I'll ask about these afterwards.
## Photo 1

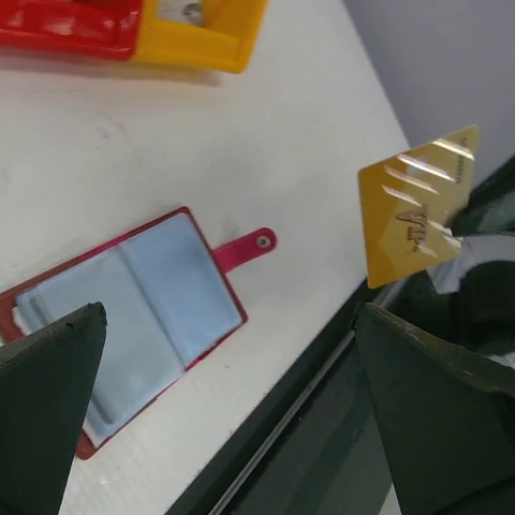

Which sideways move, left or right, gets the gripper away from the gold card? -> left
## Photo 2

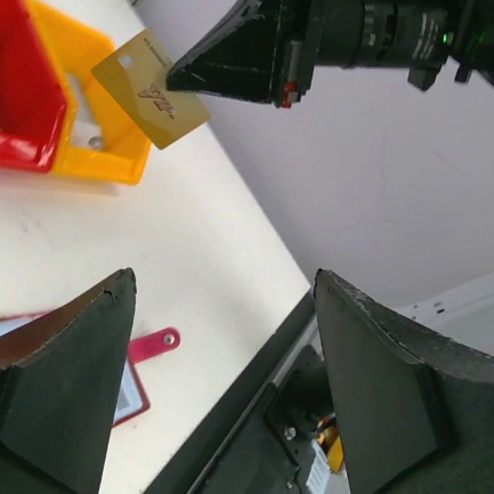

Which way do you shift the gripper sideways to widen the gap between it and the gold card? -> right
